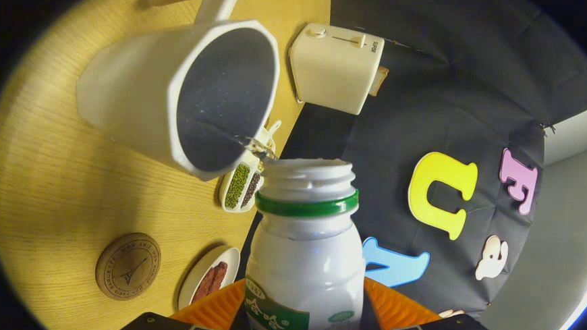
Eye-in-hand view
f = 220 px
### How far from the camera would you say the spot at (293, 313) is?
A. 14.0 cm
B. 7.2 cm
B

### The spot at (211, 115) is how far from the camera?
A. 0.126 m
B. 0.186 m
A

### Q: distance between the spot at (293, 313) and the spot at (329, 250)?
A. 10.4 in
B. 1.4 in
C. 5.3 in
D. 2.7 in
B

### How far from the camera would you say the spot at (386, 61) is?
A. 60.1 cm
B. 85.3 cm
B

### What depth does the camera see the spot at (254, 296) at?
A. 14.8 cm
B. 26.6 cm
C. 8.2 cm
C

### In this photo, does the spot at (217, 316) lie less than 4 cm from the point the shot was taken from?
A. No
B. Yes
A

